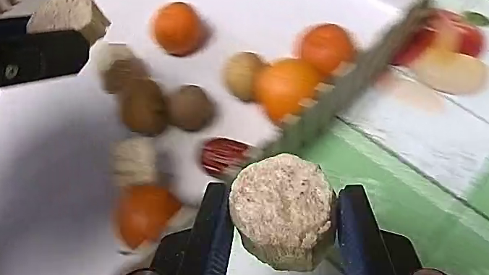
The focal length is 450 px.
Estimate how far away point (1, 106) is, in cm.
24.2
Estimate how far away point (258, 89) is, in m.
0.209
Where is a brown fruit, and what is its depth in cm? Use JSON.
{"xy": [144, 114], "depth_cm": 20.9}
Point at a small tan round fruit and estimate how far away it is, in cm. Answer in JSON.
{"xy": [244, 65], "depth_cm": 22.1}
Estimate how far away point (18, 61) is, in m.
0.136
